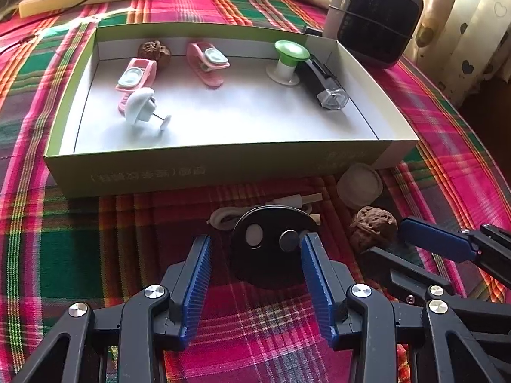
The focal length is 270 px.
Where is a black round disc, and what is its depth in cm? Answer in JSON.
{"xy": [271, 244], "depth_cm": 11.9}
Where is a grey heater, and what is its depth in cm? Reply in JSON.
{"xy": [377, 14], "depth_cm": 25.6}
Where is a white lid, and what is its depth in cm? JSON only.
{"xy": [359, 184], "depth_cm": 15.9}
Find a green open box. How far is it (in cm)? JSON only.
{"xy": [153, 173], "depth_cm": 12.3}
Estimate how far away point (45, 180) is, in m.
0.122
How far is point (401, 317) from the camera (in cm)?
6.6
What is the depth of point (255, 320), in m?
0.112
